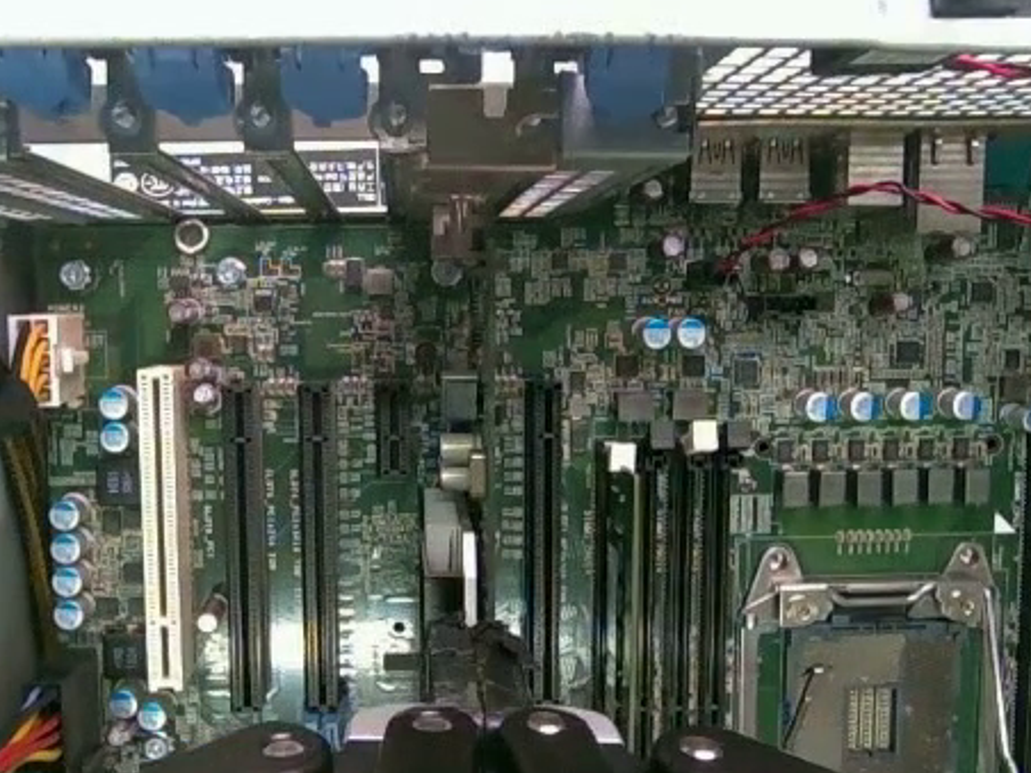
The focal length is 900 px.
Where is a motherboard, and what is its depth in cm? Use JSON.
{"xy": [721, 468], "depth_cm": 24.2}
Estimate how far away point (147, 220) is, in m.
0.236
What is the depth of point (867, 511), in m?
0.252
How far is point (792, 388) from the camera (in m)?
0.250
